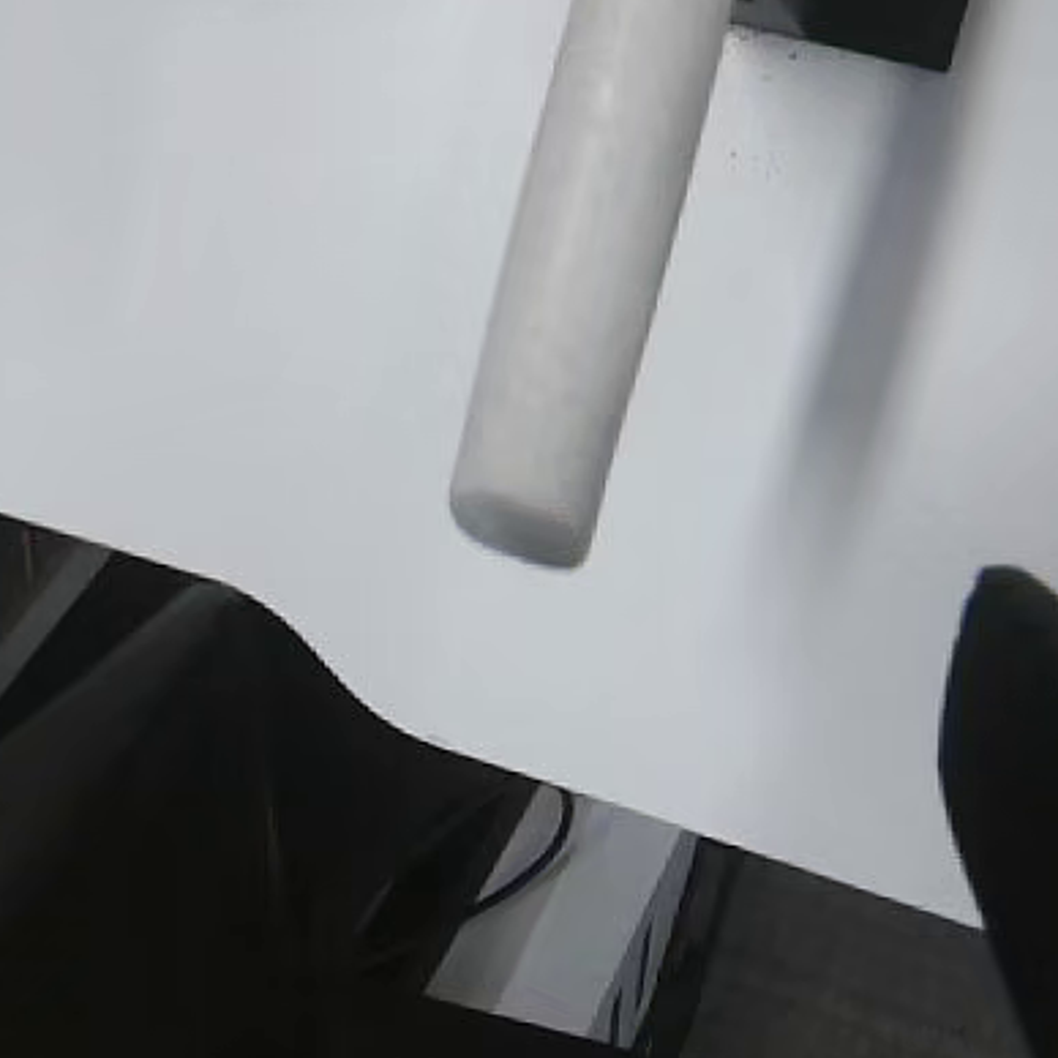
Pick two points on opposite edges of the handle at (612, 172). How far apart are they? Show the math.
True size ~ 2.0 cm
Edge pixels: (535, 152), (685, 191)
Size in the image = sqrt((685 - 535)**2 + (191 - 152)**2) = 155 px
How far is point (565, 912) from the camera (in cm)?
68.0
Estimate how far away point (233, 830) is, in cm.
11.2
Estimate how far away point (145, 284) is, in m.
0.334
